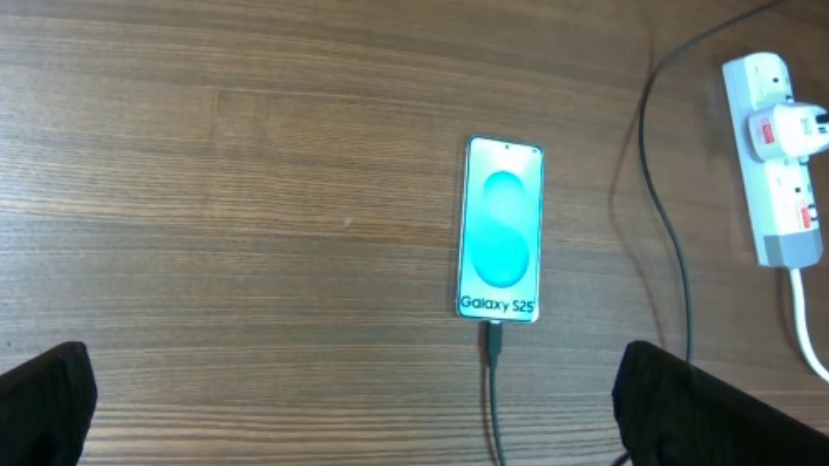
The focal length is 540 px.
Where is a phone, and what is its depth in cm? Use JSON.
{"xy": [499, 251], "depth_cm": 43.3}
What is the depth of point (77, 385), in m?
0.090
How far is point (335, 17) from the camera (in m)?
0.432
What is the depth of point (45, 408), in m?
0.080
